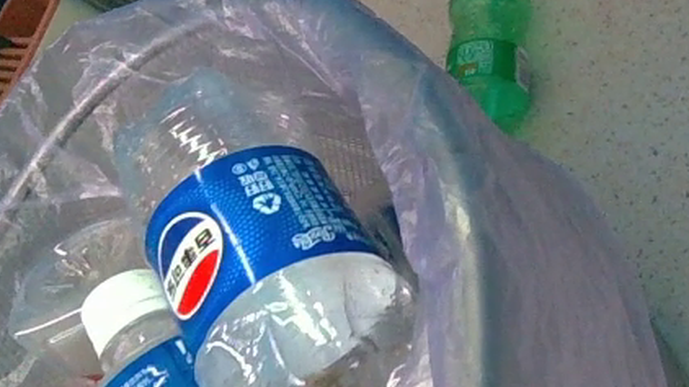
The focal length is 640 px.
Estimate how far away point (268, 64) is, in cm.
23.2
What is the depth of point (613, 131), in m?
0.43
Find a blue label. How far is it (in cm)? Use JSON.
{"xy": [255, 234], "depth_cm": 15.4}
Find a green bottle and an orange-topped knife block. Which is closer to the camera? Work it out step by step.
Green bottle: pixel (488, 44), depth ≈ 44.4 cm
Orange-topped knife block: pixel (4, 44), depth ≈ 58.7 cm
Depths: 44.4 < 58.7
Closer to the camera: green bottle
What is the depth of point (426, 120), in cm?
13.6
